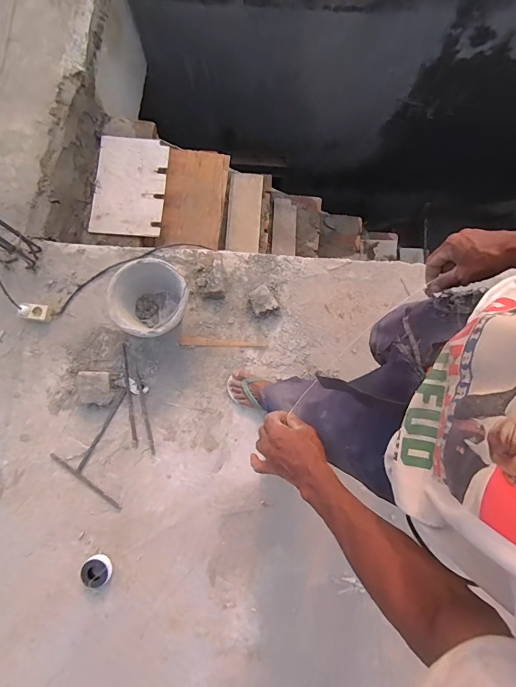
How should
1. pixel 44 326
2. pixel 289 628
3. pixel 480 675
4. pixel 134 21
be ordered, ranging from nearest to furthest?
pixel 480 675, pixel 289 628, pixel 44 326, pixel 134 21

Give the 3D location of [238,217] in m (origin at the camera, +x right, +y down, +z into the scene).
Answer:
(-0.103, -0.663, 2.058)

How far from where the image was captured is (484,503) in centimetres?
24.5

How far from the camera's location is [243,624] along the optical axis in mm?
1224

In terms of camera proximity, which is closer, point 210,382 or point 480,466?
point 480,466

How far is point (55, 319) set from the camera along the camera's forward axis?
4.570ft

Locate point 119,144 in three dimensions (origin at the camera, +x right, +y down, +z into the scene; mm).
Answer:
(-613, -879, 1736)

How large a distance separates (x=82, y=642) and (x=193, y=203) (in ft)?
5.776

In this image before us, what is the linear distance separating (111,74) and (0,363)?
148.7 cm

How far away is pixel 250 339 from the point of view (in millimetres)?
1391

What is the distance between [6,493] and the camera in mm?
1272

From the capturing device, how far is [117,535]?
1.267 m

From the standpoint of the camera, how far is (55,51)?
5.760ft

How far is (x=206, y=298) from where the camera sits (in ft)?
4.637

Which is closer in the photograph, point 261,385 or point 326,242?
point 261,385

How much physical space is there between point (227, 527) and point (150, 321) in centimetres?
74.2

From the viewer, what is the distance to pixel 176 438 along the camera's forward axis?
132.4 centimetres

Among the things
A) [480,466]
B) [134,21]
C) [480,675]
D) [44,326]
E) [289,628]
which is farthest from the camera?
[134,21]

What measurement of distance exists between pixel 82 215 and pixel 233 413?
107.6 centimetres

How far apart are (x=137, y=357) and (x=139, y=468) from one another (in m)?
0.373

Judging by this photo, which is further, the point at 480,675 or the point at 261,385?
the point at 261,385

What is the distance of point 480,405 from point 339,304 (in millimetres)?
1143

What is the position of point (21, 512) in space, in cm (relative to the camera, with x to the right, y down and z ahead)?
(-76.3, 54.4, 126.8)
